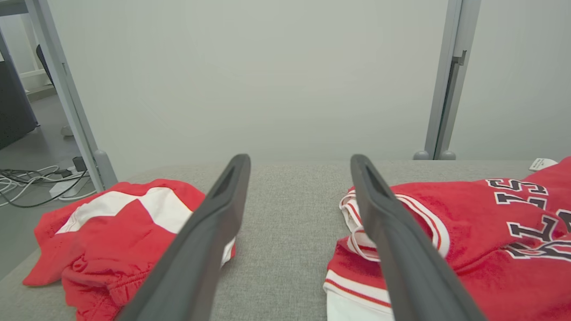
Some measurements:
Q: Q: distance between pixel (350, 67) and pixel (28, 74)? [mm]
A: 3459 mm.
Q: Which one is farther, camera-wise: pixel (481, 36) or the garment near (502, 248)?
A: Pixel (481, 36).
